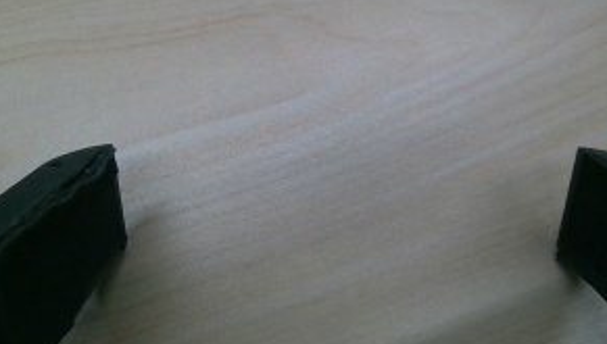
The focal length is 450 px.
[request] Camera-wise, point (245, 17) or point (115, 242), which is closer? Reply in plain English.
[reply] point (115, 242)
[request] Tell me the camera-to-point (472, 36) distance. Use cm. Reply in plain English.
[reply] 12.0 cm, roughly.
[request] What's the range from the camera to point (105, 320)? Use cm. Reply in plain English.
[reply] Depth: 9.3 cm.
